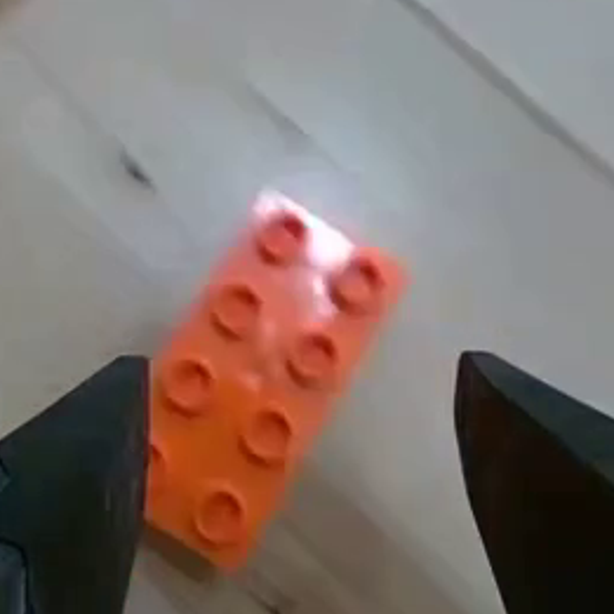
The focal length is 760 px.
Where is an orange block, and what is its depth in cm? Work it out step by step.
Position in the image: (264, 379)
Edges: (172, 336), (323, 423)
Size in pixels = √((323 - 172)² + (423 - 336)²) = 174 px
Actual size ≈ 3.2 cm
Distance = focal length · actual size / size in pixels = 760 · 3.2 / 174 = 14.0 cm
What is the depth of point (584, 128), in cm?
17.5
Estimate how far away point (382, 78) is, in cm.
17.6
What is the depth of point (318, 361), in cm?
14.0
